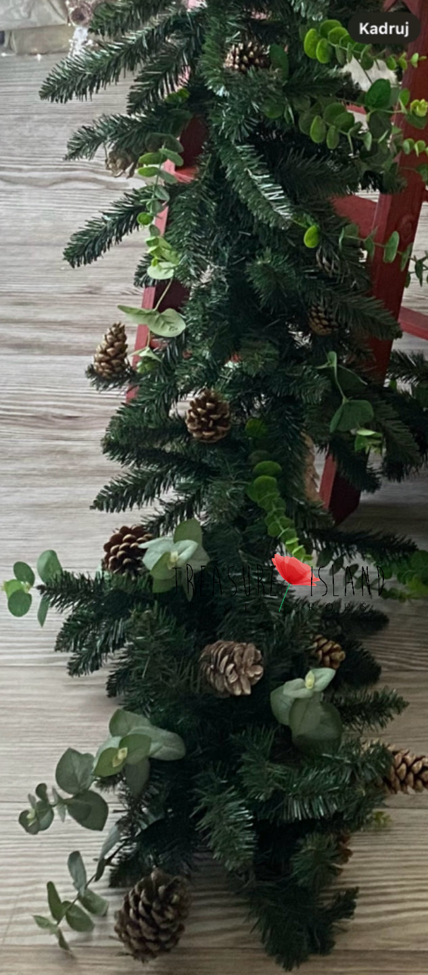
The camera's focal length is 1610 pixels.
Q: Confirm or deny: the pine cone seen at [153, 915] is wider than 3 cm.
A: Yes
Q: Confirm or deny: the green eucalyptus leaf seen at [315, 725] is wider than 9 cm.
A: No
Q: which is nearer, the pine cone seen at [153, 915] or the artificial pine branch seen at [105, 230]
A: pine cone
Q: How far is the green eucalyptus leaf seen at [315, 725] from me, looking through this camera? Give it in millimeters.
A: 1241
